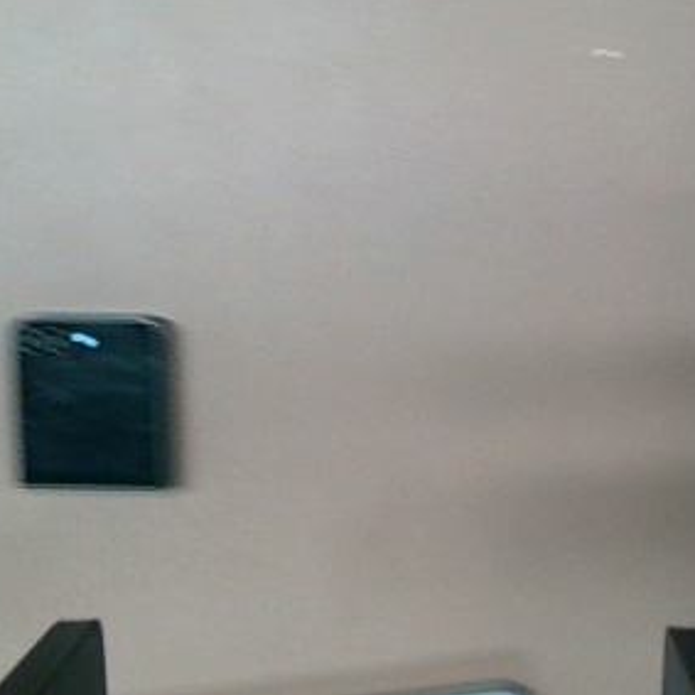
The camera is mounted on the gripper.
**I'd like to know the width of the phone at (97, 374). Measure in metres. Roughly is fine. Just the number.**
0.08

